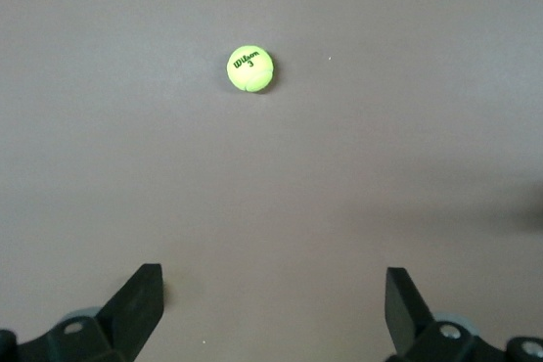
Q1. What left-right shift would put the TCP in line with the ball?
A: right: 6.0 centimetres
B: left: 6.0 centimetres
A1. B: left: 6.0 centimetres

Q2. Compute the depth of the ball in camera coordinates.
A: 55.4 centimetres
B: 98.2 centimetres
C: 174.1 centimetres
A2. A: 55.4 centimetres

